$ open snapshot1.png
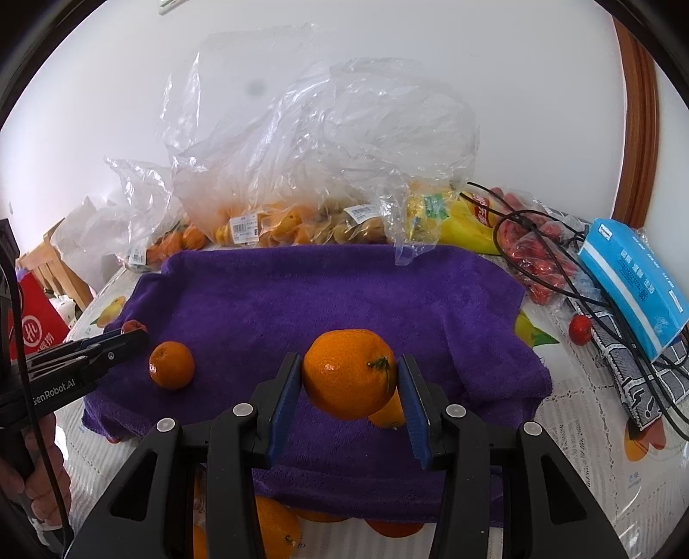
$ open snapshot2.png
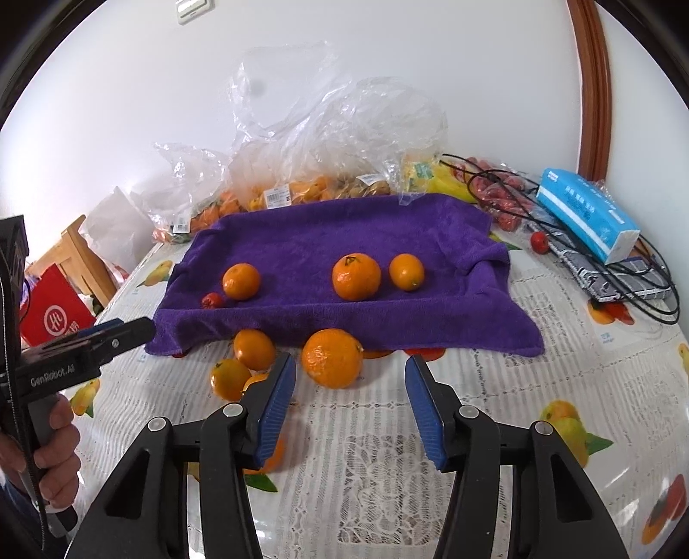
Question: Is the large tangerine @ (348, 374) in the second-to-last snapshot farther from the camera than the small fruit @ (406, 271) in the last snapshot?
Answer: no

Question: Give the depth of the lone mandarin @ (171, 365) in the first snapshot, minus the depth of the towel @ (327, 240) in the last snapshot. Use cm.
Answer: -17.3

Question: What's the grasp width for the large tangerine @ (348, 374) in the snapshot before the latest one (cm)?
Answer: 3.9

